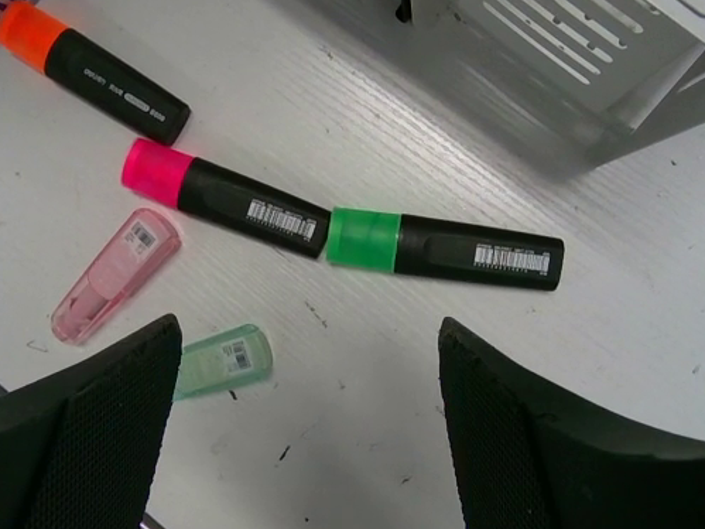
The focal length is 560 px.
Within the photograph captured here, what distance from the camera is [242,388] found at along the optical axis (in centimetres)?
27.8

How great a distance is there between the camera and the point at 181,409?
283 millimetres

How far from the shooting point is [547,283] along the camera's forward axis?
0.25m

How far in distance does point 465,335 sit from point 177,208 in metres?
0.18

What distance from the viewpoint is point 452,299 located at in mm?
262

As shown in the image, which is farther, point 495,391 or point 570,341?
point 570,341

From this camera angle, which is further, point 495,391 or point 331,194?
point 331,194

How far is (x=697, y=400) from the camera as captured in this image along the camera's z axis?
0.25m

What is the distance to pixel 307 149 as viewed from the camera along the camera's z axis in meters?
0.27

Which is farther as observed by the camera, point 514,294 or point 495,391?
point 514,294

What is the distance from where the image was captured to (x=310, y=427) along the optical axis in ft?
0.90

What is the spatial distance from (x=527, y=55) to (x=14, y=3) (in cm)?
24.8

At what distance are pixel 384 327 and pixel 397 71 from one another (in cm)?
12.1

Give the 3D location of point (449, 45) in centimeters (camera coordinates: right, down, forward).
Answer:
(4.5, -10.1, 25.7)

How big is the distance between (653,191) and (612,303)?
0.05 metres

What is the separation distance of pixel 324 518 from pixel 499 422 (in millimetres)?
211

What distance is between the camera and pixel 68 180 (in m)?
0.28

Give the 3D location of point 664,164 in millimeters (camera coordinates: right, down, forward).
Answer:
(137, -44, 247)

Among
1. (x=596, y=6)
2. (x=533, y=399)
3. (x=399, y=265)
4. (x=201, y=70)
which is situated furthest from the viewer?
(x=201, y=70)

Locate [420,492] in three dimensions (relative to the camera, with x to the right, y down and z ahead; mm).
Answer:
(33, 111, 270)

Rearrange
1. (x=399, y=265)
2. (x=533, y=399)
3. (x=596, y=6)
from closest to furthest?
1. (x=533, y=399)
2. (x=596, y=6)
3. (x=399, y=265)

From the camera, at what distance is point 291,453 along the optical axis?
0.28 metres

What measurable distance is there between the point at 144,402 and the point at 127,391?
0.01m
